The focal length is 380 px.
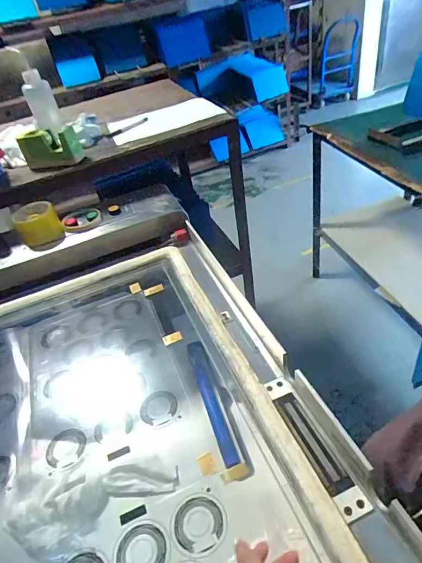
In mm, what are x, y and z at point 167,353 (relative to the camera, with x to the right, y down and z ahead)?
(-71, 118, 628)

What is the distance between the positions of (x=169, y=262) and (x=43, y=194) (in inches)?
14.06

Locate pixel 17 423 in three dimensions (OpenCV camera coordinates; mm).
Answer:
(-287, 211, 567)

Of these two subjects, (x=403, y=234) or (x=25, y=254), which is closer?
(x=25, y=254)

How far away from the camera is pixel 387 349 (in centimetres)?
177.9

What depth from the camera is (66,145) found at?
0.868 metres

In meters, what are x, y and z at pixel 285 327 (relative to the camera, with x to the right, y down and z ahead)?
(0.364, 0.223, 1.863)

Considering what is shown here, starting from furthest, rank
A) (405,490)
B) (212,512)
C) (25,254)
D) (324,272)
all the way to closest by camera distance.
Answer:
(324,272), (25,254), (405,490), (212,512)

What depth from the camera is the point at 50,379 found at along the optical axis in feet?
1.983

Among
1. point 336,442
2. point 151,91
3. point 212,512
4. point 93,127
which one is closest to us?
point 212,512

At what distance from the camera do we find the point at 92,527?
670 mm

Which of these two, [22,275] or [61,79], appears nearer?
[22,275]

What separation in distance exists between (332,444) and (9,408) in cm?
46.4

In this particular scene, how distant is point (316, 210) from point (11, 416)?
5.653 feet

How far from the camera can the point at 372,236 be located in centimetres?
186.6

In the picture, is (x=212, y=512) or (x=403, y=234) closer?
(x=212, y=512)

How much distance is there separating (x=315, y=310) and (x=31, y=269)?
143.0cm

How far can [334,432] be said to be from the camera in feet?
1.554

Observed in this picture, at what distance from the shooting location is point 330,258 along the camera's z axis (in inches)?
82.92

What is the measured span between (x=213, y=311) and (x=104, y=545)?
44.5 cm

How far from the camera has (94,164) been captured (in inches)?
34.58

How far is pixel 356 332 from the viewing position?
1.844 m

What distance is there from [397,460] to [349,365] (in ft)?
3.811
